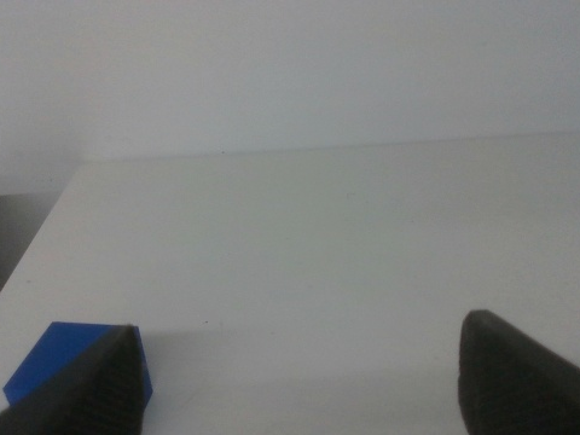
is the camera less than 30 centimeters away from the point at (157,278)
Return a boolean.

false

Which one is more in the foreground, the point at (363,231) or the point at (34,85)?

point at (363,231)

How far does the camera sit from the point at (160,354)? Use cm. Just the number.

35.5

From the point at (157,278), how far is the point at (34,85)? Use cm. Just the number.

31.4

